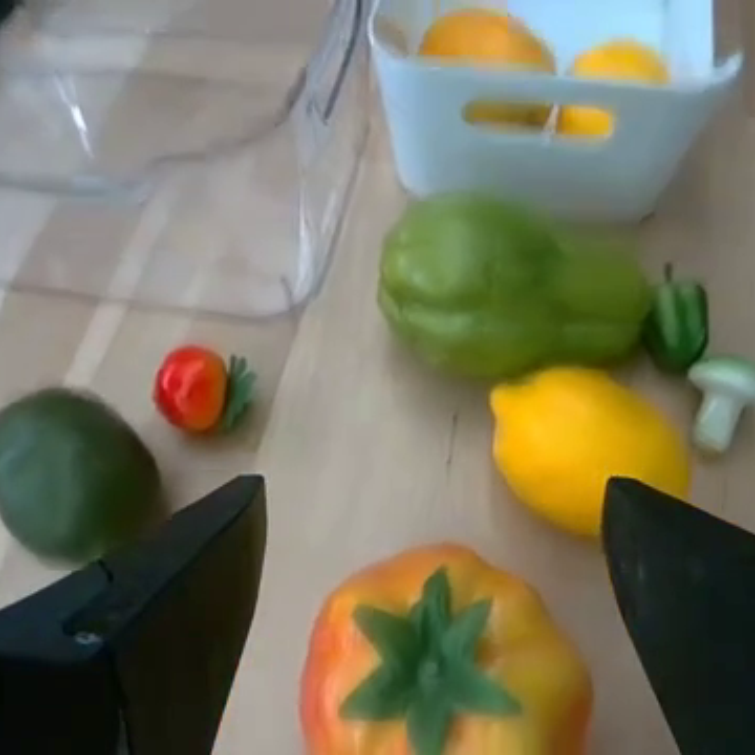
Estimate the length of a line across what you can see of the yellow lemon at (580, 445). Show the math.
Physical span ≈ 5.4 cm
Edges: (505, 481), (657, 409)
Apparent span = √((657 − 505)² + (481 − 409)²) = 168 px
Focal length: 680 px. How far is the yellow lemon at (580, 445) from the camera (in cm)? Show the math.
Distance = focal length × physical span ÷ apparent span = 680 × 5.4 ÷ 168 = 21.9 cm
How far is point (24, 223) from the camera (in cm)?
33.2
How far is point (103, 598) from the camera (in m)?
0.065
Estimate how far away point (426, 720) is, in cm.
16.7
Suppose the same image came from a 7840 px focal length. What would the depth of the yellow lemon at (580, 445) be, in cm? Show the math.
Distance = focal length × physical span ÷ apparent span = 7840 × 5.4 ÷ 168 = 252.0 cm
